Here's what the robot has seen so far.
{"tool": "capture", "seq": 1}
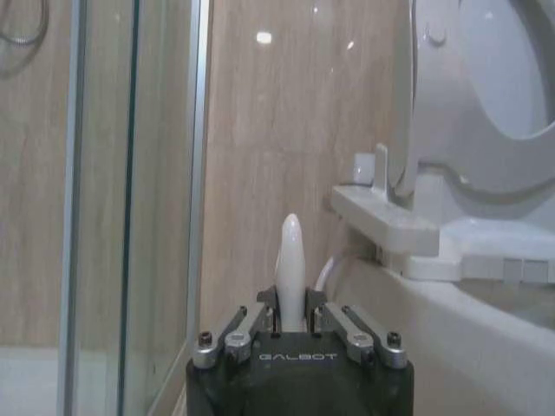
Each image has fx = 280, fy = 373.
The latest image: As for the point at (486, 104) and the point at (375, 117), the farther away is the point at (375, 117).
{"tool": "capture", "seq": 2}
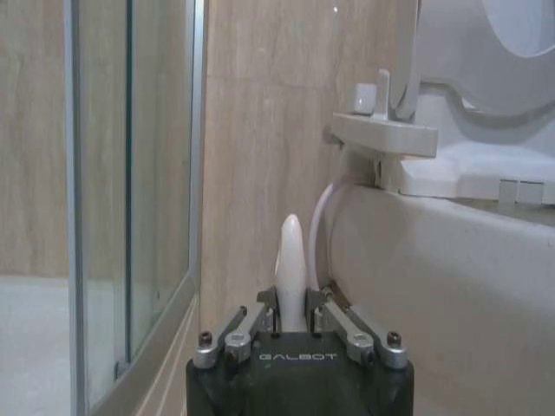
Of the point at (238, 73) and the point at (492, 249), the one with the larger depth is the point at (238, 73).
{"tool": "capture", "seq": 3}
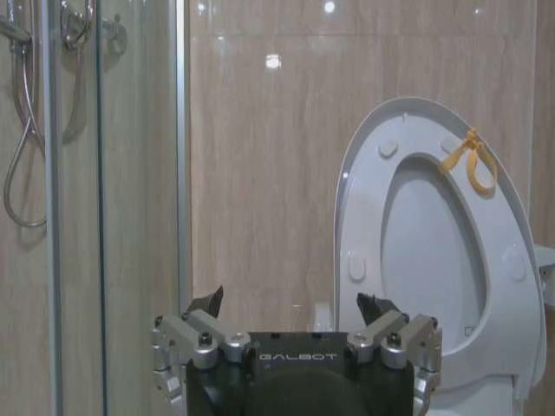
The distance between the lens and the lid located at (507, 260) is 51.6 centimeters.
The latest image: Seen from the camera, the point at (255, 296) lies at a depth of 86.2 centimeters.
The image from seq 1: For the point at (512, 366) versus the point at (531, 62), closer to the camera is the point at (512, 366).
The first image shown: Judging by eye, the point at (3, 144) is 72.1 centimeters from the camera.
